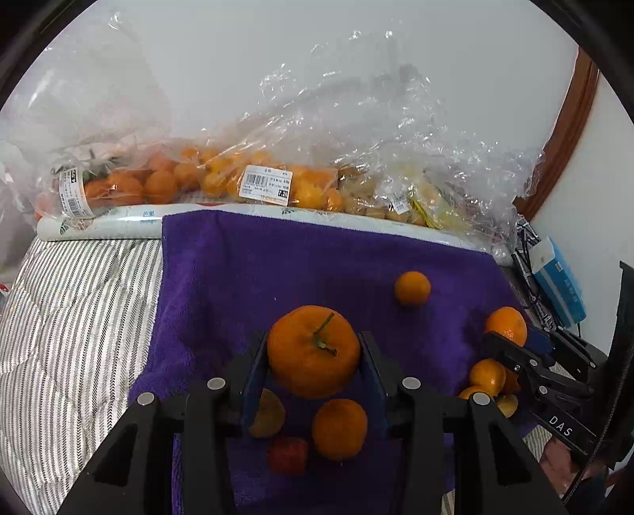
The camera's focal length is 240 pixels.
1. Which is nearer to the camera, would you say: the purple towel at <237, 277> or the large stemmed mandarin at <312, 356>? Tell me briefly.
Looks like the large stemmed mandarin.
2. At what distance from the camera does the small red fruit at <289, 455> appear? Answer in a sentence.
The small red fruit at <289, 455> sits about 3.8 in away.
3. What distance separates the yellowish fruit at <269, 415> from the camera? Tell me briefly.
Estimated at 4.2 in.
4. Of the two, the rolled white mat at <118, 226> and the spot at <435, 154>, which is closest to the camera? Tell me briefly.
The rolled white mat at <118, 226>, it seems.
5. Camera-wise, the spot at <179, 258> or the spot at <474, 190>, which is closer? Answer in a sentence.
The spot at <179, 258> is closer to the camera.
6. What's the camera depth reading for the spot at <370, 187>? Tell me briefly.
Around 10.5 in.
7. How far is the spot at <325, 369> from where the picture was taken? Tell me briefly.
Approximately 3.6 in.
